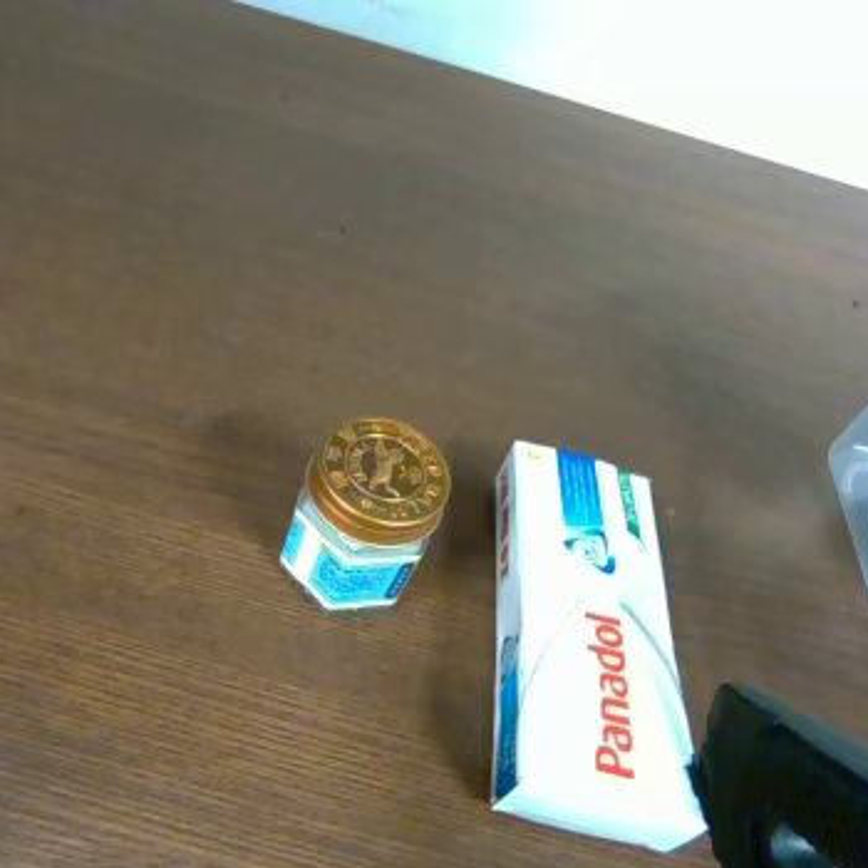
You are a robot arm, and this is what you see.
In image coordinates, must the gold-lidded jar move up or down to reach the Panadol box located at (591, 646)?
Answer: down
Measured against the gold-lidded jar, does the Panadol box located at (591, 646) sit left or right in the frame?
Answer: right
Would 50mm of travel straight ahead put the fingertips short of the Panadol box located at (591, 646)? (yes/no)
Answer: yes
